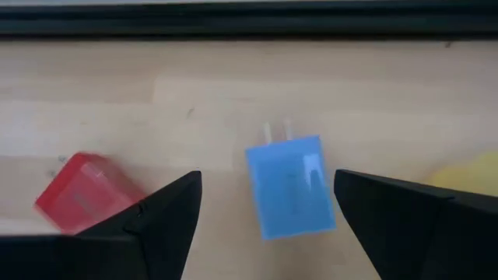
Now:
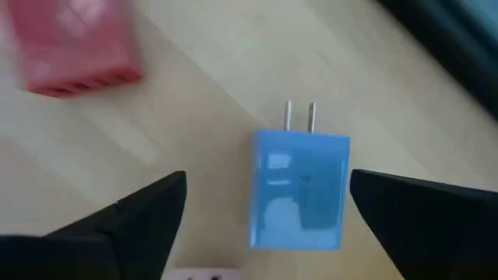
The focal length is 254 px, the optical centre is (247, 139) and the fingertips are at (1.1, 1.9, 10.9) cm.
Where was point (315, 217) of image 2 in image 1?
[306, 204]
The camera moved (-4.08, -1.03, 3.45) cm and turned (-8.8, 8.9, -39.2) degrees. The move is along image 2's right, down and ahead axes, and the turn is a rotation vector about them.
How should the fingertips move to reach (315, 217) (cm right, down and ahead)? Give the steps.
In image 1: (306, 204)
Lens distortion: small
With the camera's turn undone = (306, 204) rotated by (8.8, -8.9, 39.2) degrees = (228, 175)
Shift in x = 228 - 315 = -87 px
Pixels from centre = 228 - 247 = -19 px
Depth = (focal length * move right - pixels from centre * move ahead) / shift = (254 * (-4.08) - (-19) * 3.45) / (-87) = (-1036.32 - (-65.55)) / (-87) = -970.77 / (-87) = 11.2 cm
Right of the camera = (x - centre x) * depth / focal length = (315 - 247) * 11.2 / 254 = 3.0 cm
Down from the camera = (y - centre y) * depth / focal length = (217 - 139) * 11.2 / 254 = 3.4 cm
From the fingertips = (right, down, depth) - fingertips = (3.0, 3.4, 11.2) - (1.1, 1.9, 10.9) = (1.9, 1.5, 0.3) cm
If I closed now, would that point be between the fingertips? maybe
